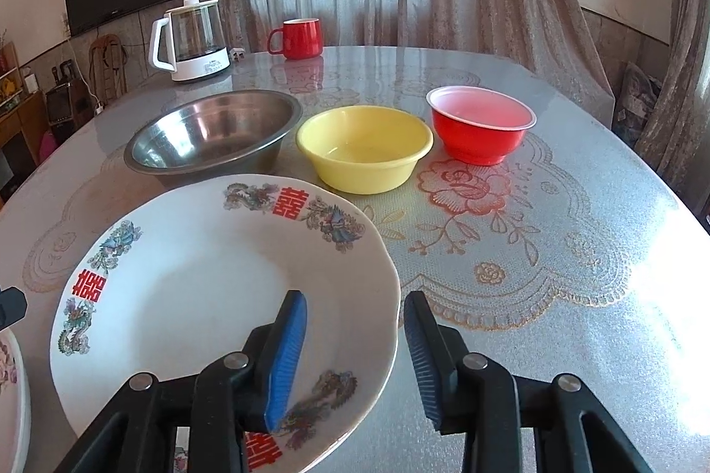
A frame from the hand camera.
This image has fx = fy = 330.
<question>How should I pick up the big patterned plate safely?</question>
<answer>Grip it firmly by the rim and keep it level, since it looks like it could chip or break if dropped.</answer>
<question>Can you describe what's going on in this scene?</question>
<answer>A black two-fingered gripper is held over a table with a shiny, flower-patterned covering. Several dishes are set out on it, including a large decorated white plate and a few bowls, with a kettle and a mug farther back. Curtains hang behind the table.</answer>
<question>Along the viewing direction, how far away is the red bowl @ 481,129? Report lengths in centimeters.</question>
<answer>roughly 26 centimetres</answer>
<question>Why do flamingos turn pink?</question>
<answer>Flamingos get their pink colour from pigments called carotenoids in the algae and small crustaceans they eat.</answer>
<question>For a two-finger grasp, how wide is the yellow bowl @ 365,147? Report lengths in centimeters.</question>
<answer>roughly 10 centimetres</answer>
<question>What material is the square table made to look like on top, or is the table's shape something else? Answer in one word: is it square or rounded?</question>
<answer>Rounded</answer>
